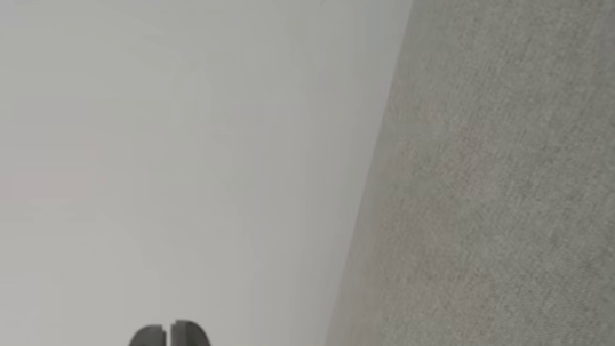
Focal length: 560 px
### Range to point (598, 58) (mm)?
214 millimeters.

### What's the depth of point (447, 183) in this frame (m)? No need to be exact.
0.30 meters.

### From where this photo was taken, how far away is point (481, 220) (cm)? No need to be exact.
27 centimeters.

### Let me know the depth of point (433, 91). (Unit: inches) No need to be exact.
13 inches.

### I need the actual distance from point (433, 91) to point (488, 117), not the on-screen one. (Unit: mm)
62 millimeters.

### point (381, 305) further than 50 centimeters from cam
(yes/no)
No.

